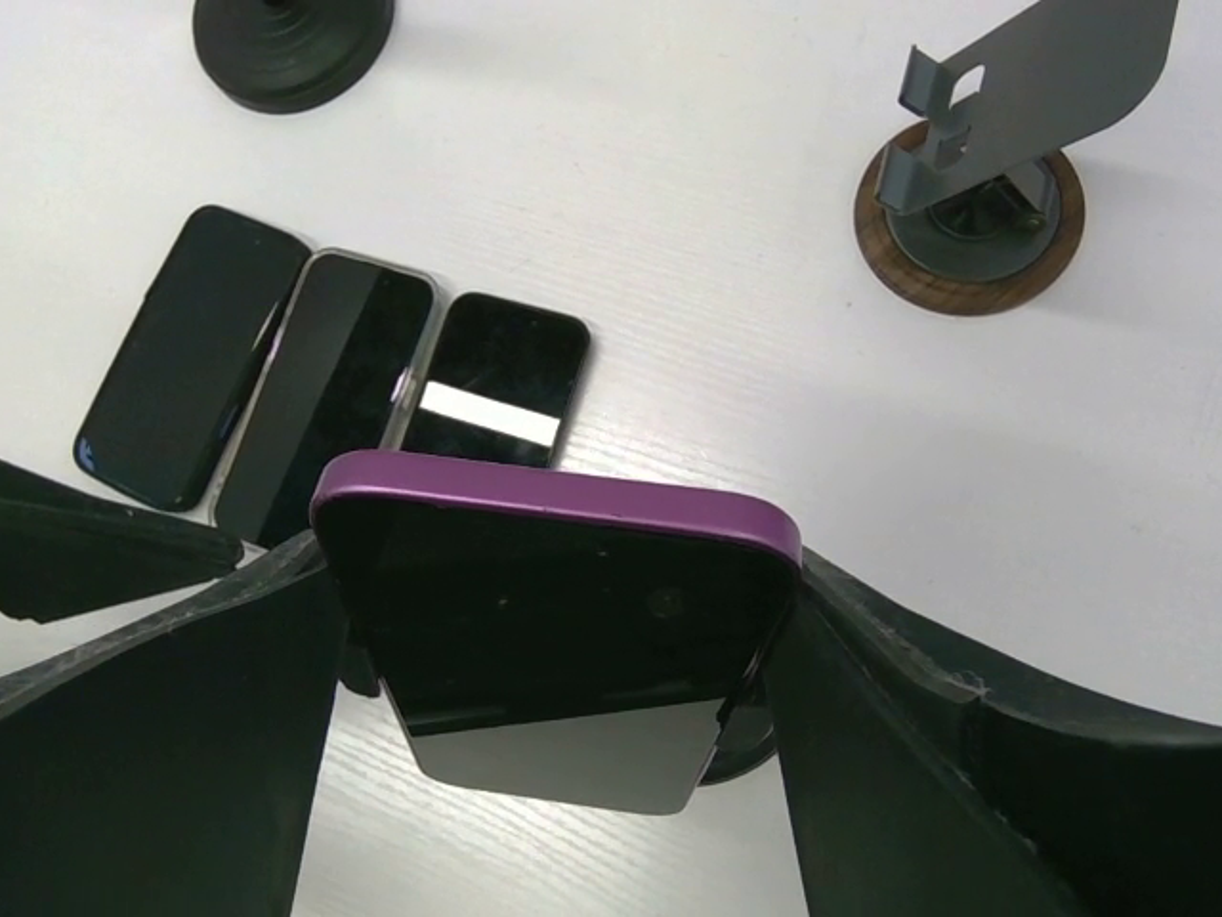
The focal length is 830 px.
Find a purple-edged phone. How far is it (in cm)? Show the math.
Location: (569, 600)
Edges: (347, 609), (757, 662)
Apparent size = √((757 - 347)² + (662 - 609)²) = 413 px
Real size ≈ 6.7 cm
Distance = focal length × real size / apparent size = 830 × 6.7 / 413 = 13.5 cm
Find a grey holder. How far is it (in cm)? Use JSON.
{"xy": [1075, 58], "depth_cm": 25.6}
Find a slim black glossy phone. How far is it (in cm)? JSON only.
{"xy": [321, 415], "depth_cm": 39.2}
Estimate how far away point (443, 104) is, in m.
0.421
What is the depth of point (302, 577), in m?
0.119
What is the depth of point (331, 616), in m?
0.131
